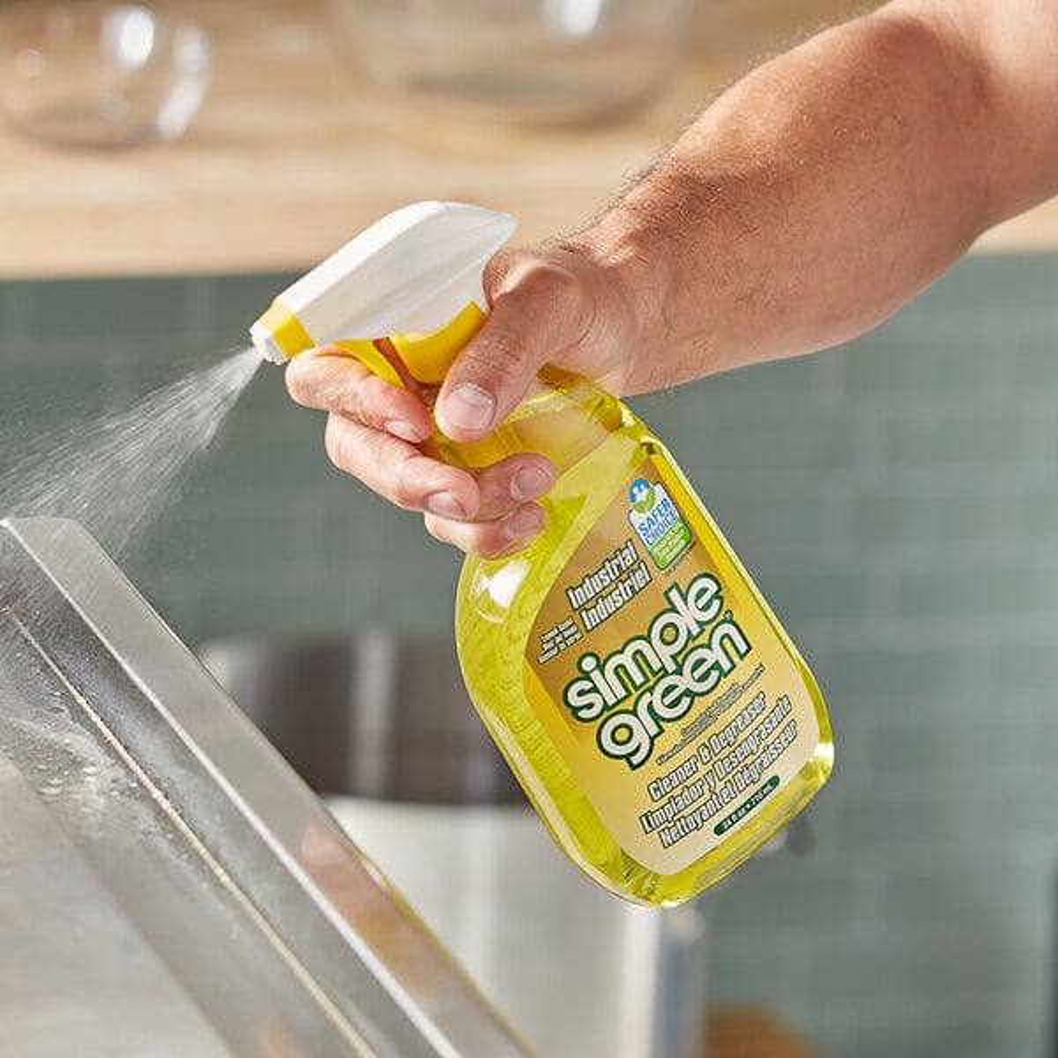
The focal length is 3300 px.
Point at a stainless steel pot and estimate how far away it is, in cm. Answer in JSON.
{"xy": [473, 845], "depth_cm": 221.2}
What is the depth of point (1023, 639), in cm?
305.9
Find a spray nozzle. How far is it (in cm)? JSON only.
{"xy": [392, 290], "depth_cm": 107.1}
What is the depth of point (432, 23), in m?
2.224
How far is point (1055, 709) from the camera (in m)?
3.119
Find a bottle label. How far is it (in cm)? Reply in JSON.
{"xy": [667, 678], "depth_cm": 117.4}
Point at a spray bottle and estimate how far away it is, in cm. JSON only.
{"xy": [595, 589], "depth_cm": 116.0}
